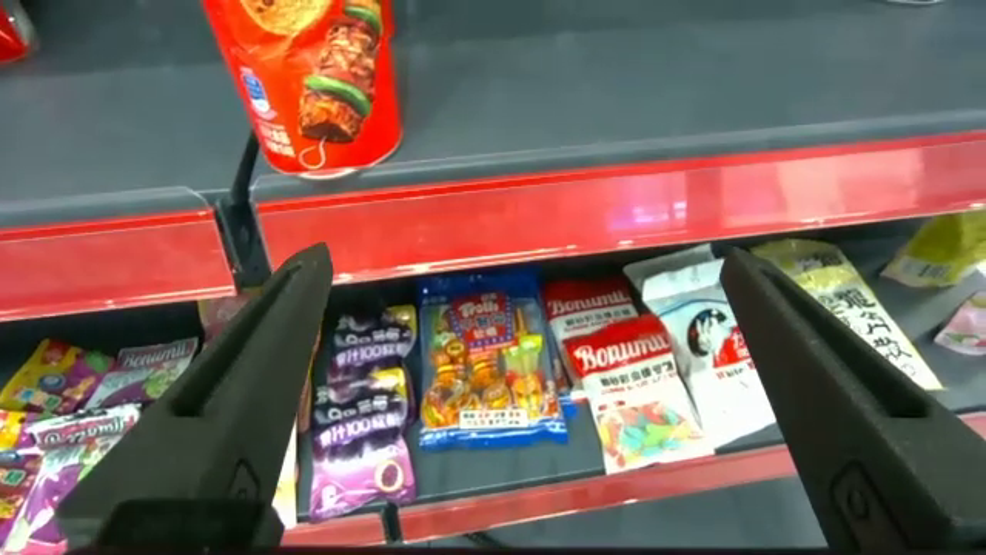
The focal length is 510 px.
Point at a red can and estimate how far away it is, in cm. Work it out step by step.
Position in the image: (305, 47)
Endpoints: (239, 91), (394, 78)
Apparent span = √((394 - 239)² + (91 - 78)²) = 156 px
Real span ≈ 5.9 cm
Distance from the camera = focal length · real span / apparent span = 510 · 5.9 / 156 = 19.3 cm
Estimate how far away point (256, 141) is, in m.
0.245
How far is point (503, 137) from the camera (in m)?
0.230
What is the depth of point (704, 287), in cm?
63.9
